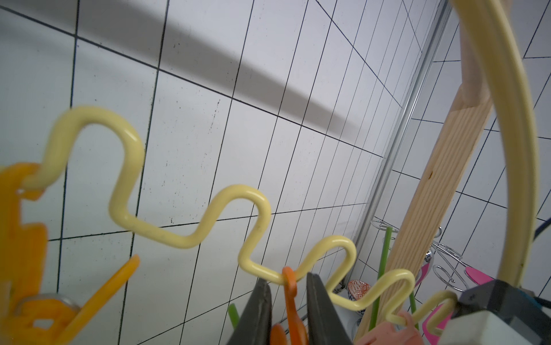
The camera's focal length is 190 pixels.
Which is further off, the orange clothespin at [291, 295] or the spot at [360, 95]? spot at [360, 95]
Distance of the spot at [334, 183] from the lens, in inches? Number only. 18.6
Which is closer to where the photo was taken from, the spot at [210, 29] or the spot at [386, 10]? spot at [210, 29]
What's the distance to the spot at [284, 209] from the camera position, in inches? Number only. 14.7
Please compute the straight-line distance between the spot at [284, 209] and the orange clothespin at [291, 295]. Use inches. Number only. 11.2
